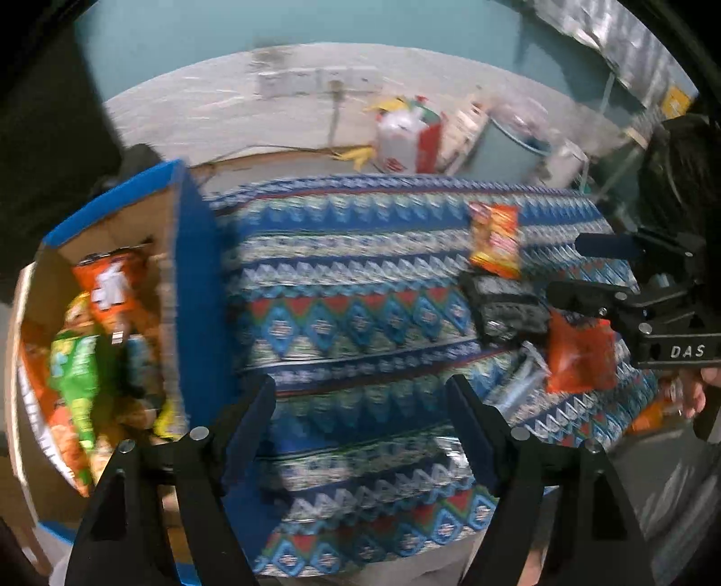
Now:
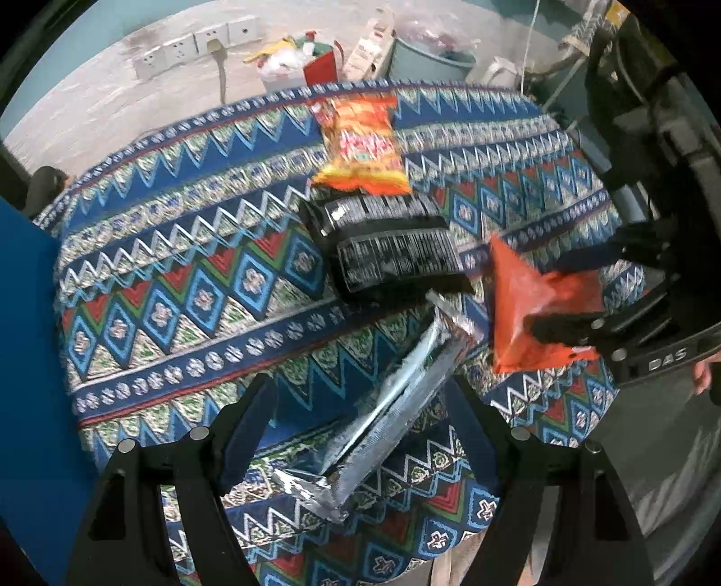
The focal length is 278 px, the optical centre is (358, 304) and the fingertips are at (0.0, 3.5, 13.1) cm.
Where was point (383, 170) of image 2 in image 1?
[510, 262]
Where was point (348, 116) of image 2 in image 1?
[497, 222]
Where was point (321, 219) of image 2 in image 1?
[474, 286]
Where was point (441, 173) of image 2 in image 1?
[534, 265]
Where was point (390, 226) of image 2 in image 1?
[512, 299]
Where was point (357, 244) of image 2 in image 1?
[495, 307]
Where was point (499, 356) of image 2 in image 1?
[550, 381]
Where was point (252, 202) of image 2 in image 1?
[426, 261]
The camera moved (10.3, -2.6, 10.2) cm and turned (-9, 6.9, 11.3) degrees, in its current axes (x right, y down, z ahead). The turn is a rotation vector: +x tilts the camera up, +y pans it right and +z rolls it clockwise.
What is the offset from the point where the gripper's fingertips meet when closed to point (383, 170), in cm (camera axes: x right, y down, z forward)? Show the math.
Same point in image 1: (510, 262)
Lens distortion: too large to triangulate
Depth by eye ≈ 18.1 cm
Right of the camera ≈ 1.8 cm
Down from the camera ≈ -9.5 cm
From the fingertips = (right, down, depth) - fingertips = (1.8, -9.5, 18.1) - (0.0, 3.5, 13.1) = (1.8, -13.0, 5.0) cm
Between the fingers? no
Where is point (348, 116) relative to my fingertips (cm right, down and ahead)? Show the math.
Same point in image 1: (497, 222)
Lens distortion: too large to triangulate
Depth by eye ≈ 16.1 cm
Right of the camera ≈ -0.7 cm
Down from the camera ≈ -13.1 cm
From the fingertips = (right, down, depth) - fingertips = (-0.7, -13.1, 16.1) - (0.0, 3.5, 13.1) = (-0.7, -16.6, 3.0) cm
Between the fingers? no
